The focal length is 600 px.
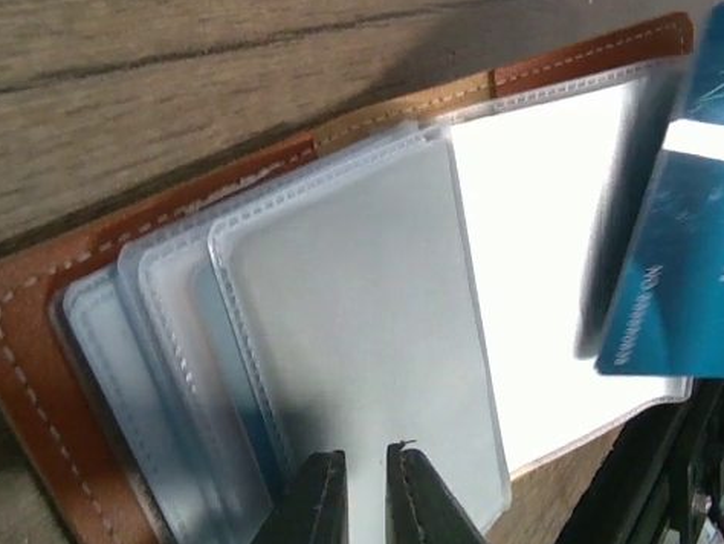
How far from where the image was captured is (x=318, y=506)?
7.2 centimetres

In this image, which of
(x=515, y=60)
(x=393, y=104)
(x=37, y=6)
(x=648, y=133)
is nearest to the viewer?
(x=37, y=6)

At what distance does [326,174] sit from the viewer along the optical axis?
0.304 ft

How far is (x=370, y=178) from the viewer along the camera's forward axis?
97 millimetres

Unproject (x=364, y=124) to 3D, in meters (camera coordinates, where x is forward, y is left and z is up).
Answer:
(0.108, 0.000, 0.027)

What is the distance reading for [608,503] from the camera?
264mm

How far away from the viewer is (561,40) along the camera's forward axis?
6.93 inches

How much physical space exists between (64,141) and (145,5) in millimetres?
22

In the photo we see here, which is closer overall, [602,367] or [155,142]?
[155,142]

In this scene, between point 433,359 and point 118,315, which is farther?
point 433,359

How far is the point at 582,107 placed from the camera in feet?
0.404

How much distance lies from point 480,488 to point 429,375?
34 millimetres

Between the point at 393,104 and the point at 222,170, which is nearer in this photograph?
the point at 222,170

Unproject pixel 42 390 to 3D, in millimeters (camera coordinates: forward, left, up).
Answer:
(71, 38, -14)

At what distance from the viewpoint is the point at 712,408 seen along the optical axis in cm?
33.4

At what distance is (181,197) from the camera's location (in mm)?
83

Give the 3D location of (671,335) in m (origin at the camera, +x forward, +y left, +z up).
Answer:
(0.141, -0.074, -0.015)

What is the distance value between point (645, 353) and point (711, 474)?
0.852ft

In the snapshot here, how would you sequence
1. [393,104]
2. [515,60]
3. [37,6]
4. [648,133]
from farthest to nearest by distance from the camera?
1. [515,60]
2. [648,133]
3. [393,104]
4. [37,6]

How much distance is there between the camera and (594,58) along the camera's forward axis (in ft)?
0.425

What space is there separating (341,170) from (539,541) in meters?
0.161

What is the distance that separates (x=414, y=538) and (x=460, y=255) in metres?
0.061

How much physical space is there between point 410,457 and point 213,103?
60 millimetres
